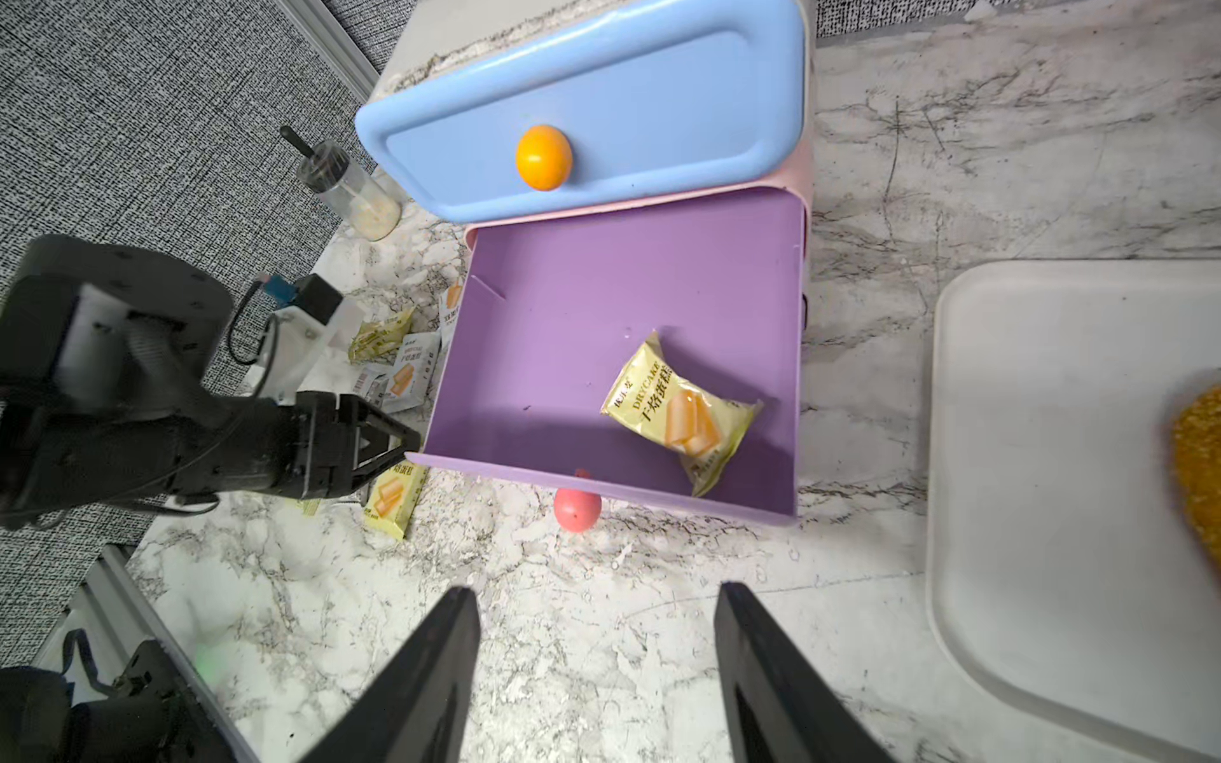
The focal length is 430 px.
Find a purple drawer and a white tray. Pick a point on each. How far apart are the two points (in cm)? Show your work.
Purple drawer: at (594, 310), depth ≈ 26.8 cm
White tray: at (1057, 463), depth ≈ 21.8 cm
Difference in the image plane ≈ 25.0 cm
Depth difference = 26.8 − 21.8 = 5.0 cm
Distance = √(difference in the image plane² + depth difference²) = √(25.0² + 5.0²) = 25.5 cm
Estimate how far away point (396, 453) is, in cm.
33.6
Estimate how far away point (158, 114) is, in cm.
54.0
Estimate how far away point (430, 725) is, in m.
0.076
